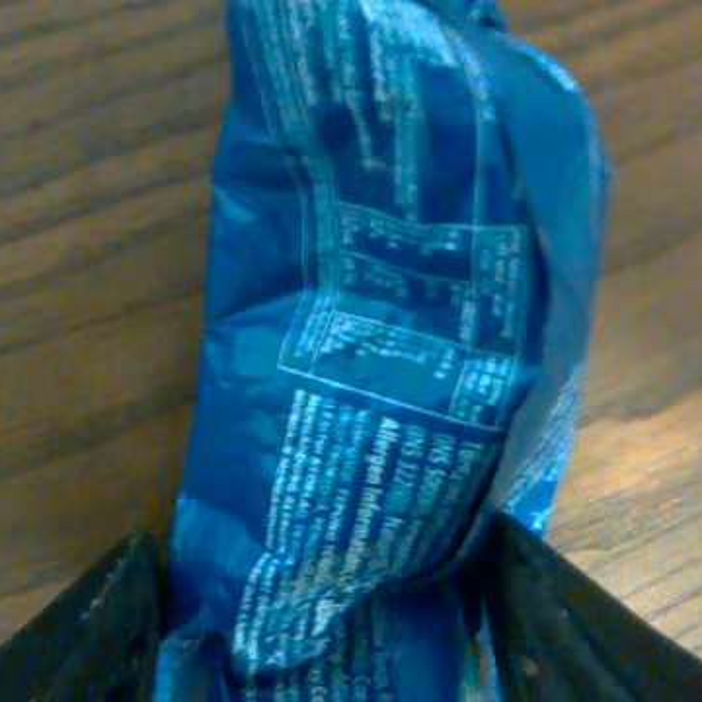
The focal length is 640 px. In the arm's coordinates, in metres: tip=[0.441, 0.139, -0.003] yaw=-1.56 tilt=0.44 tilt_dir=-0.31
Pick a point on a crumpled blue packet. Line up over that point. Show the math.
Crumpled blue packet: pixel (387, 351)
Going straight down, the gripper lands at: (301, 580)
Gap right in the picture ~ 0.007 m
Gap up in the picture ~ 0.035 m
Picture right, in the arm's axes = (cos(yaw), sin(yaw)) = (cos(-1.56), sin(-1.56)) = (0.011, -1.000)
Picture up, in the arm's axes = (-sin(yaw), cos(yaw)) = (1.000, 0.011)
Move = gap right * picture right + gap up * picture up = 0.007 * (0.011, -1.000) + 0.035 * (1.000, 0.011) = (0.035, -0.007) m
Goal = tip + move = (0.441, 0.139) + (0.035, -0.007) = (0.476, 0.132) m
Length of the move = sqrt(0.035**2 + (-0.007)**2) = 0.036 m
Lined up before the move (within 0.02 m)? 0.036 >= 0.02, so no
